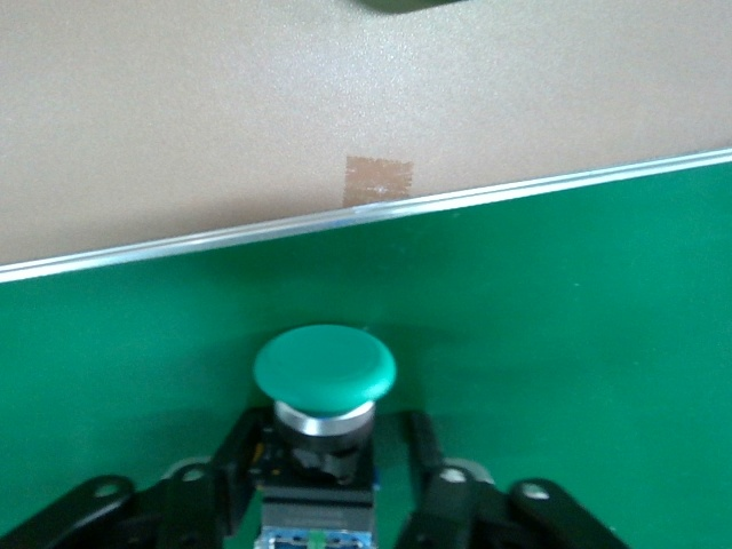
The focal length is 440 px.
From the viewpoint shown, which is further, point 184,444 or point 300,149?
point 300,149

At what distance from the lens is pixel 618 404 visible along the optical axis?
0.15m

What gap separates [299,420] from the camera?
120 mm

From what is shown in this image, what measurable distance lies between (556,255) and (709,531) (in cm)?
12.7

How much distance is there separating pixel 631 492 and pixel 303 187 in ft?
0.57

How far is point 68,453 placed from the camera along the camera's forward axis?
0.476 feet

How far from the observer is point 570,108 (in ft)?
0.62

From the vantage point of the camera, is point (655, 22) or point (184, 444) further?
point (655, 22)

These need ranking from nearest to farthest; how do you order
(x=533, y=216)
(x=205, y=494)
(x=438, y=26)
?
(x=205, y=494)
(x=533, y=216)
(x=438, y=26)

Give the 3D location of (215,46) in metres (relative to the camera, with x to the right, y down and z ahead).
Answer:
(-0.063, -0.094, 0.179)

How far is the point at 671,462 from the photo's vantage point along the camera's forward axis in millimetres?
156

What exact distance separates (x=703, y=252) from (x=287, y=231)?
0.416ft

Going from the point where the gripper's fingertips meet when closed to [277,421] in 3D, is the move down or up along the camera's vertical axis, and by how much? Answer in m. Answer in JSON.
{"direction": "up", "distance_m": 0.018}

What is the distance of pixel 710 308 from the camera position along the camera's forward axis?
14.0 centimetres

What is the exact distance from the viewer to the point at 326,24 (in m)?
0.18

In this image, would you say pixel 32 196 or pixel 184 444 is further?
pixel 32 196

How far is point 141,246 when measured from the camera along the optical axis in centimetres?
20.0

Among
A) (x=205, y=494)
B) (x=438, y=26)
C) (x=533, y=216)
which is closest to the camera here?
(x=205, y=494)

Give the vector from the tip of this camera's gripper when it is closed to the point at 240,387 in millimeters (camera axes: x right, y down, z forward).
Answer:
(-30, -24, -23)

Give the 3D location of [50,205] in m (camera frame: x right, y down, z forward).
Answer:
(-0.141, -0.032, 0.195)

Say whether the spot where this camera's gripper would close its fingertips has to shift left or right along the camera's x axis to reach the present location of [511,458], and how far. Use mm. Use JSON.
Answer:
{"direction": "right", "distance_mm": 60}

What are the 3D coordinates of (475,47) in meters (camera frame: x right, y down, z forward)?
(0.044, -0.095, 0.182)

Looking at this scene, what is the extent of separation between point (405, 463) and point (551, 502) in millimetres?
60

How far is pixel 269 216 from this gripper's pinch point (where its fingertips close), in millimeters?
100

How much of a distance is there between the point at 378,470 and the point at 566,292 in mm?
81

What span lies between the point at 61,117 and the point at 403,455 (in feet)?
0.64

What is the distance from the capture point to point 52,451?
145 millimetres
